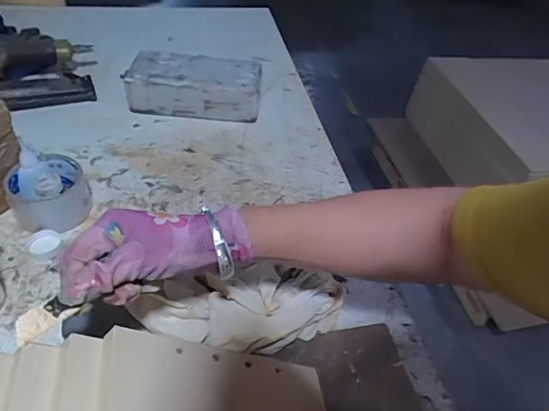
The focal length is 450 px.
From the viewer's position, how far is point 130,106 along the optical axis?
76.0 centimetres

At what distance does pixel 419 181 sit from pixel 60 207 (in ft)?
5.438

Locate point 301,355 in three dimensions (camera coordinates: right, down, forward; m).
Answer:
(0.027, 0.148, 0.447)

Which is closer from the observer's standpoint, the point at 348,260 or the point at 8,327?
the point at 348,260

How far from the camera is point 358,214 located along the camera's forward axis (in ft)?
1.217

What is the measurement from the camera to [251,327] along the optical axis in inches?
16.66

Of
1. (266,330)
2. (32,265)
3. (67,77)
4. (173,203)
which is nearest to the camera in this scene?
(266,330)

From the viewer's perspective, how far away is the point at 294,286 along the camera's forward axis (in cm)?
48.1

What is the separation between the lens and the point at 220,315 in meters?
0.437

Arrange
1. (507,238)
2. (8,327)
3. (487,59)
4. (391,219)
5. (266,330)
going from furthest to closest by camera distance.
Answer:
1. (487,59)
2. (8,327)
3. (266,330)
4. (391,219)
5. (507,238)

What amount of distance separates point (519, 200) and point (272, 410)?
0.801 ft

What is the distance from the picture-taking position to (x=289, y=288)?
47.7cm

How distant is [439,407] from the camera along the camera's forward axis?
1.410 ft

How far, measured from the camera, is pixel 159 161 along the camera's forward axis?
67.3 cm

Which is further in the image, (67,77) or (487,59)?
(487,59)

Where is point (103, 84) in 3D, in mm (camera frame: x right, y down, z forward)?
(-297, -211, 807)

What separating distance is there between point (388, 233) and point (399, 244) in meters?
0.013

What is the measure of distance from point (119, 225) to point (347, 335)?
255 millimetres

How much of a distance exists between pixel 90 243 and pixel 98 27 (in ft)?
2.435

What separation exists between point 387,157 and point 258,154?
143.2cm

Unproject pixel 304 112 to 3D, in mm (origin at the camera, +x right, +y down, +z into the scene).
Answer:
(53, -162, 789)

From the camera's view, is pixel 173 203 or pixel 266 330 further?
pixel 173 203

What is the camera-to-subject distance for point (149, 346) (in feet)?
1.077
